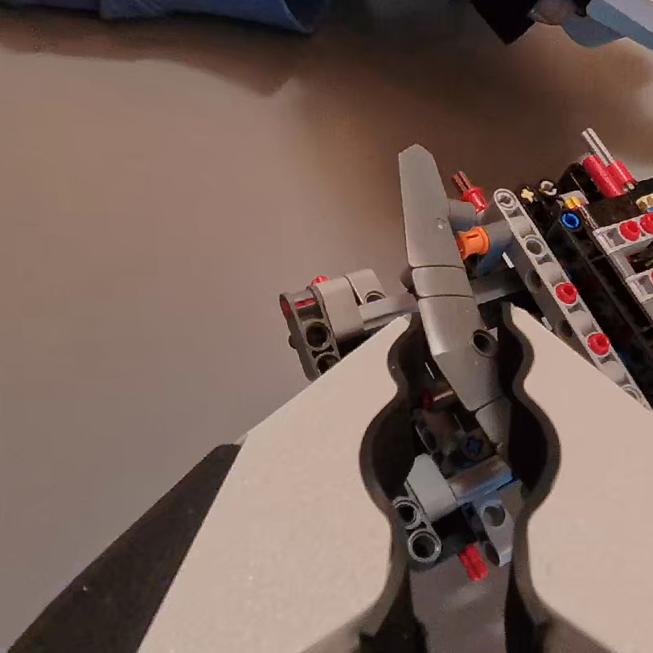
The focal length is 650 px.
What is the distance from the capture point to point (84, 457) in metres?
0.256

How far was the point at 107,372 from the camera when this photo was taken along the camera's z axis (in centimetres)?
26.9

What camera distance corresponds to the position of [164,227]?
0.294 meters

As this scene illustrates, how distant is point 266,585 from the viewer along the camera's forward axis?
0.073 meters

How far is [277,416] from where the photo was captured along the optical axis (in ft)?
0.334

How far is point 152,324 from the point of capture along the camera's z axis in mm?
275

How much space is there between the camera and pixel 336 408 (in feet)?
0.334

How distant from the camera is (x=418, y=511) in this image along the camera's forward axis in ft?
0.454
